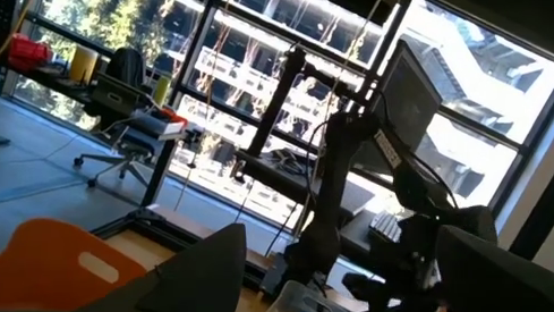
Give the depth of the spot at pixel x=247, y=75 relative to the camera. 3.58 metres.
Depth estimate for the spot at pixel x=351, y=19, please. 3.42 metres.
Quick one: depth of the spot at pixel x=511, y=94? 3.33 metres.
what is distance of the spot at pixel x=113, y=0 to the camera 3.69 metres.
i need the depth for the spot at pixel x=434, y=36 3.40 metres.
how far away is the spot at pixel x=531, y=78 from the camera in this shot 3.28 metres.
